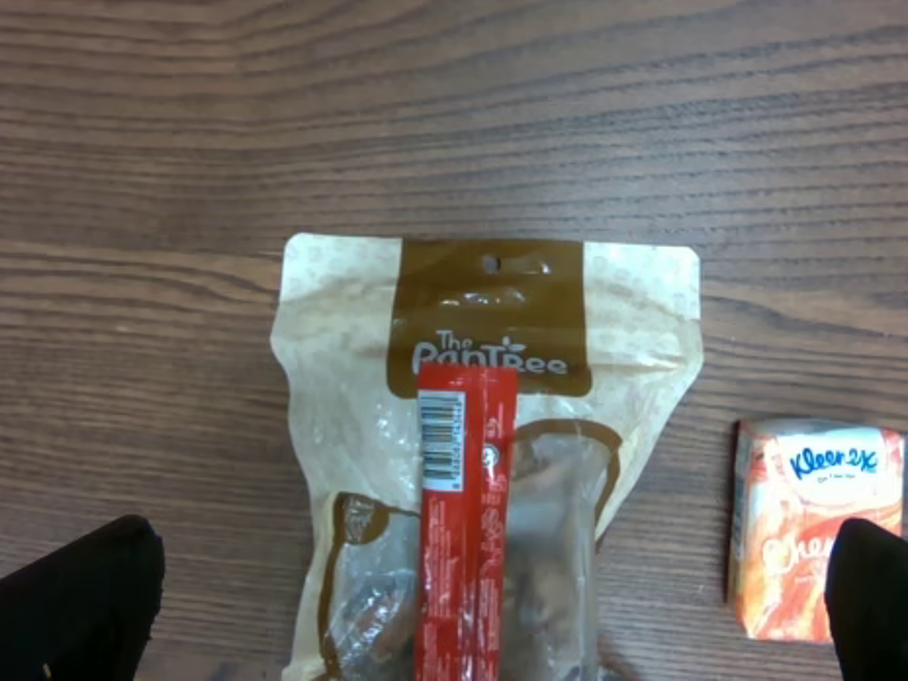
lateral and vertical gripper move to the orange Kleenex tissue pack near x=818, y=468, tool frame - right 115 mm; down 66 mm
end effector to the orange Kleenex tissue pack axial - 104 mm
